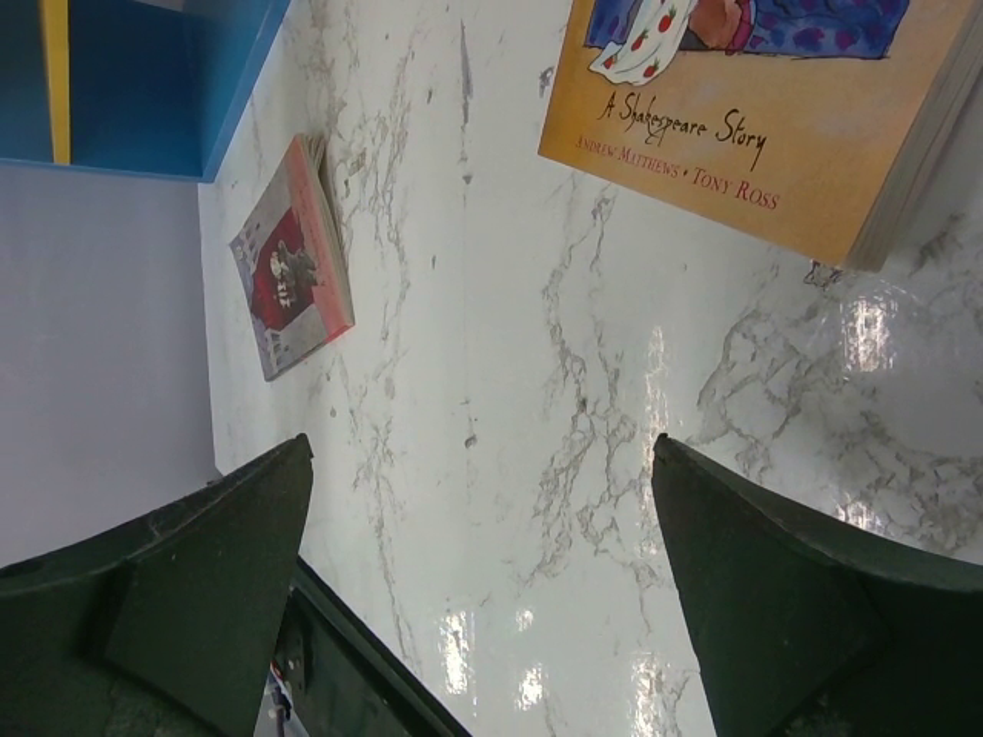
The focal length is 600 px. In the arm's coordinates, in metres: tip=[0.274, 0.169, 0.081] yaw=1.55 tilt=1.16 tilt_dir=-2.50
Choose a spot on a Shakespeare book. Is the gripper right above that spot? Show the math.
Shakespeare book: pixel (768, 108)
Where the gripper would land: (662, 427)
Error right in the picture ≈ 0.045 m
Error up in the picture ≈ 0.081 m
Picture right, in the arm's axes = (cos(yaw), sin(yaw)) = (cos(1.55), sin(1.55)) = (0.021, 1.000)
Picture up, in the arm's axes = (-sin(yaw), cos(yaw)) = (-1.000, 0.021)
Move = error right × picture right + error up × picture up = 0.045 × (0.021, 1.000) + 0.081 × (-1.000, 0.021) = (-0.080, 0.047) m
New position = tip + move = (0.274, 0.169) + (-0.080, 0.047) = (0.194, 0.216) m
Length of the move = √((-0.080)² + 0.047²) = 0.093 m
Lined up (within 0.02 m)? 0.093 ≥ 0.02, so no
